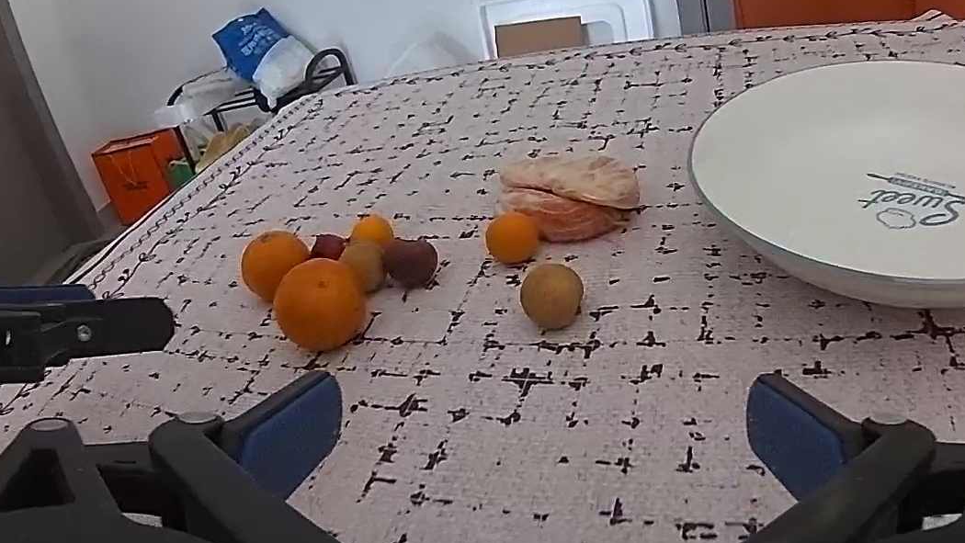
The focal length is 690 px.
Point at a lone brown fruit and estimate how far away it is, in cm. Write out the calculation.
Pixel: (552, 294)
Opposite edges: (551, 261), (551, 331)
Size in the image = 331 - 261 = 70 px
True size ~ 2.9 cm
Distance from the camera = focal length * true size / size in the image = 690 * 2.9 / 70 = 28.6 cm
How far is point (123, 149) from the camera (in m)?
2.25
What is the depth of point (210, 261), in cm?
39.3
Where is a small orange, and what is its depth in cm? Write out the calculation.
Pixel: (513, 238)
Opposite edges: (484, 238), (540, 238)
Size in the image = 540 - 484 = 56 px
True size ~ 2.7 cm
Distance from the camera = focal length * true size / size in the image = 690 * 2.7 / 56 = 33.3 cm
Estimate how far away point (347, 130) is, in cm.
55.9
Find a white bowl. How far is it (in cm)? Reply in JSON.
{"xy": [760, 131], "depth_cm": 33.5}
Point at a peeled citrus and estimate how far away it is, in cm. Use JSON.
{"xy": [569, 196], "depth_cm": 33.1}
